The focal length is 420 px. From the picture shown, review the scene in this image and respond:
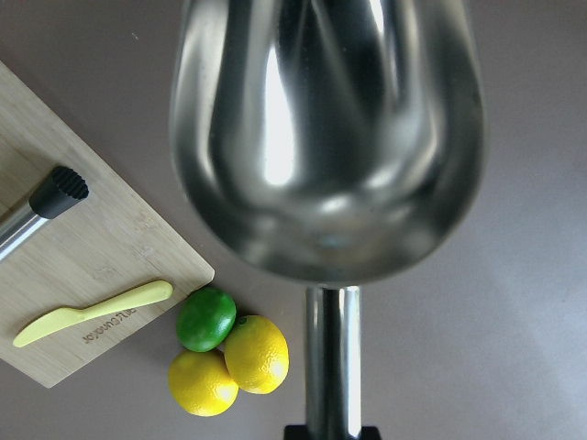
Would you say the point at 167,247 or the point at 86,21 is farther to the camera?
the point at 167,247

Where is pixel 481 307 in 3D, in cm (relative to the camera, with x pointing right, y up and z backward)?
(21.0, -10.0, -47.8)

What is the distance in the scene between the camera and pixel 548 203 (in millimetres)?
420

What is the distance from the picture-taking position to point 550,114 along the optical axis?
14.75 inches

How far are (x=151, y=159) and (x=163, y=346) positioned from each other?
0.700 feet

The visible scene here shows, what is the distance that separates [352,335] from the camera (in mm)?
133

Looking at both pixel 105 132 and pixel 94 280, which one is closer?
pixel 105 132

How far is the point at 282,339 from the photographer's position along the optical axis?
435mm

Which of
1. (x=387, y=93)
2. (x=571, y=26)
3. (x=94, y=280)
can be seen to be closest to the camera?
(x=387, y=93)

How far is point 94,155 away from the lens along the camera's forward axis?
352 millimetres

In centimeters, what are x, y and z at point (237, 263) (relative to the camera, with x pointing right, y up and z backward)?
(-5.7, -4.5, -42.1)

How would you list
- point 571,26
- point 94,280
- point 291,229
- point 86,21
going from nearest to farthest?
point 291,229 → point 86,21 → point 571,26 → point 94,280

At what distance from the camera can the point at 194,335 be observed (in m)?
0.400

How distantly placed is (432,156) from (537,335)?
0.426 m

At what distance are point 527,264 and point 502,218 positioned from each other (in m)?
0.072

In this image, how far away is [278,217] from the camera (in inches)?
5.72

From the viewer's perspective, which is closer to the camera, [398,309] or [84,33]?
[84,33]

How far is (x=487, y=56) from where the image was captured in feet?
1.137

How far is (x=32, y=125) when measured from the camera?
327 millimetres

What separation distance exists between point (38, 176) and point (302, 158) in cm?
29.0

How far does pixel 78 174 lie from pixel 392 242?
294 mm

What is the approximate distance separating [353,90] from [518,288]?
1.319 feet

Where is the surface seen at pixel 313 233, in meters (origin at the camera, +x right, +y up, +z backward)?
(0.006, -0.005, -0.143)
